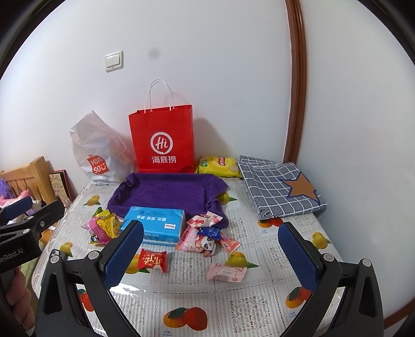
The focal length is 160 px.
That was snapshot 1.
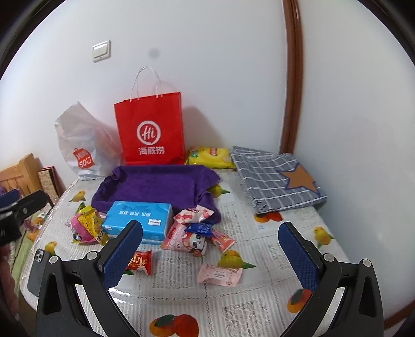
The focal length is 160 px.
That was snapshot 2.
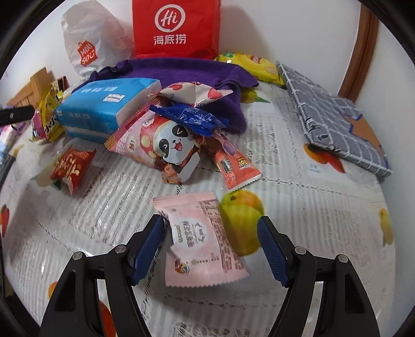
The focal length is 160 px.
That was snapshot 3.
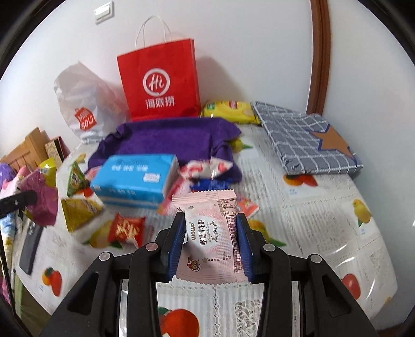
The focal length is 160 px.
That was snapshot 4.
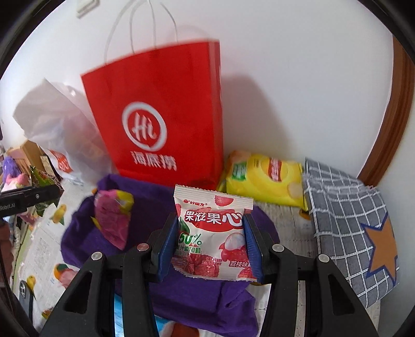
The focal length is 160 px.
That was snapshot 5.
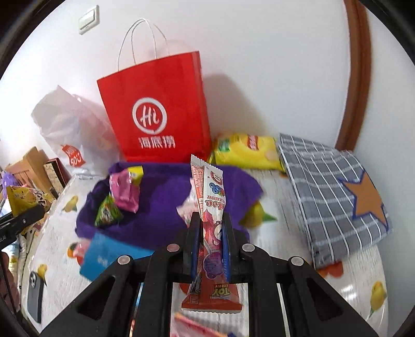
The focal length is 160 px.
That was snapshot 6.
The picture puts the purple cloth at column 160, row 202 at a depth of 32.1 cm.
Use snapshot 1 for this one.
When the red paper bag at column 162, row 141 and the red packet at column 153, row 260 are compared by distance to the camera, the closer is the red packet.
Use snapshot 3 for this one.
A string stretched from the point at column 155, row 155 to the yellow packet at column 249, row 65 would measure 35.5 cm.
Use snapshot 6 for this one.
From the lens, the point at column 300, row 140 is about 41.0 cm away.
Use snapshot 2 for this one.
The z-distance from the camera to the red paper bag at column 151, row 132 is 48.4 cm.
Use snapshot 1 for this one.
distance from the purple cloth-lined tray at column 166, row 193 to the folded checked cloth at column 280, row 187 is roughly 40.8 cm
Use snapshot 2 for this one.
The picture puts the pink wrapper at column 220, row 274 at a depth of 25.9 cm.
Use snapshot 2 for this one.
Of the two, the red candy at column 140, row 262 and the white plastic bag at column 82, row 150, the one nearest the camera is the red candy.
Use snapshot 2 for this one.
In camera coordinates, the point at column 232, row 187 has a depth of 49.3 cm.
